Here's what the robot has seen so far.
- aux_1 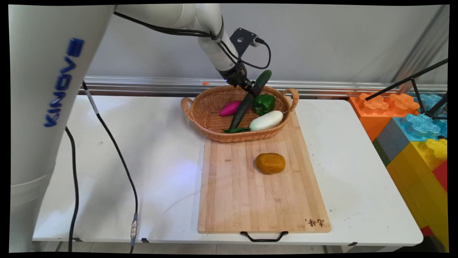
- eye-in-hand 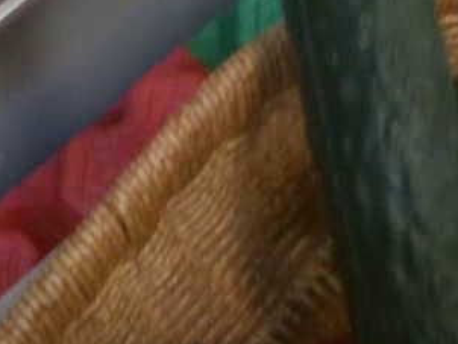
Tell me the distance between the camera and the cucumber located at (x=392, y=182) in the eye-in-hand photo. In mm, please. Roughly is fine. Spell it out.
two hundred fourteen millimetres
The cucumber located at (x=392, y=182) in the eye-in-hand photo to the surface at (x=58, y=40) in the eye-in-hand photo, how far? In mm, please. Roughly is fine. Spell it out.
four hundred thirty-seven millimetres
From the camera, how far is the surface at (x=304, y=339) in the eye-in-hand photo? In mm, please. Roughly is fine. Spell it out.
two hundred eighty-nine millimetres
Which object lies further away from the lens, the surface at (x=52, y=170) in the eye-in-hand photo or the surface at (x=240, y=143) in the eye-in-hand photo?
the surface at (x=52, y=170) in the eye-in-hand photo
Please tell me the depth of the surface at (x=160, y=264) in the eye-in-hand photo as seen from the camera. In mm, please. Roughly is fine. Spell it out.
two hundred sixty-nine millimetres
